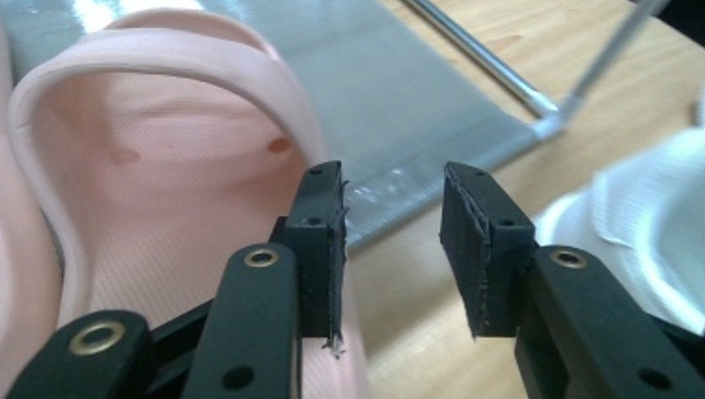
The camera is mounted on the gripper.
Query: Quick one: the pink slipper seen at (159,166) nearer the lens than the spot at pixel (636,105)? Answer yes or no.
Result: Yes.
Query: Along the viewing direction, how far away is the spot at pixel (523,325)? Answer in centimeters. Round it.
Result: 8 centimeters.
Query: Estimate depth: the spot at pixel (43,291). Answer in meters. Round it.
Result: 0.14 meters.
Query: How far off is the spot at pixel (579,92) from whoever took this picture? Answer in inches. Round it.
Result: 9 inches.
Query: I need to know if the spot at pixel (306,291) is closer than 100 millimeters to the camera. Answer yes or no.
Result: Yes.
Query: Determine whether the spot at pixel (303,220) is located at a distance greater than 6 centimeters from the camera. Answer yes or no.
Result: Yes.
